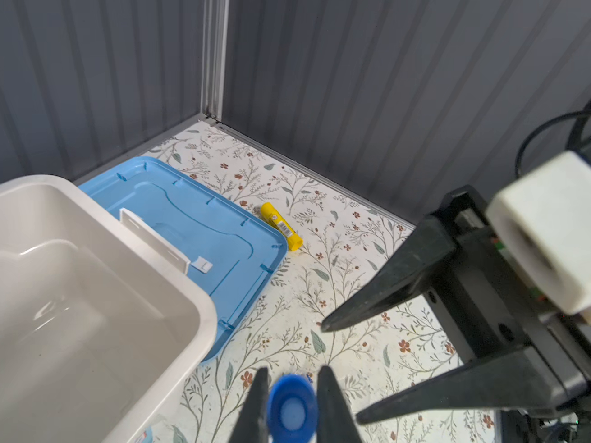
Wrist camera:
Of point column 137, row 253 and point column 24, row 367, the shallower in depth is point column 137, row 253.
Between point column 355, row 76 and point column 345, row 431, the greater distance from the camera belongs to point column 355, row 76.
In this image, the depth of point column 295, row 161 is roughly 779 millimeters.
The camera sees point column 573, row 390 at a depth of 122 millimeters.
